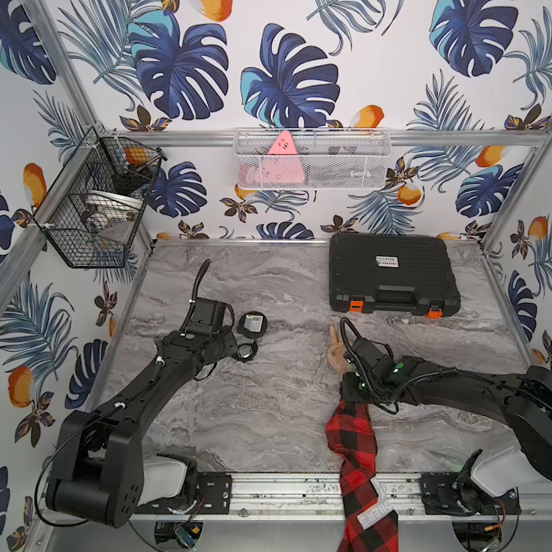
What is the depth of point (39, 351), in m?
0.757
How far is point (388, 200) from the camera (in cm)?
114.7
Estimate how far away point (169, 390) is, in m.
0.546
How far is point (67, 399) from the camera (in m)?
0.853
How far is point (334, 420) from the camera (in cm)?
82.1
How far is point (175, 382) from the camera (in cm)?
56.1
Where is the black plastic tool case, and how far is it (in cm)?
(404, 274), 106.5 cm
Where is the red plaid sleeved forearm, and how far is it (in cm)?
(350, 430), 80.6 cm
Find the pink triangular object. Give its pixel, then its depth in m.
(283, 158), 0.941 m
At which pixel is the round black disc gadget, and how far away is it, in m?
(253, 324), 1.013 m
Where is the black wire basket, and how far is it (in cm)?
(89, 217), 85.3 cm
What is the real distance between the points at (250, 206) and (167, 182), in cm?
26.2
